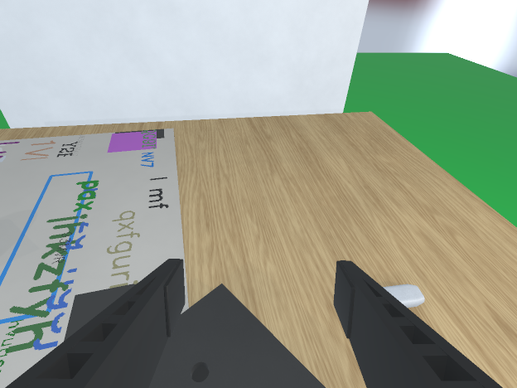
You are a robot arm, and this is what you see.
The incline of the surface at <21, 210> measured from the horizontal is 0 deg.
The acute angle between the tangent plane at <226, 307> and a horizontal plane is 0 deg.
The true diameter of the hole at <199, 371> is 10 millimeters.
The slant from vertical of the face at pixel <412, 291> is 87 deg.
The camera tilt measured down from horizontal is 39 deg.
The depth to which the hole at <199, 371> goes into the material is 6 millimeters.
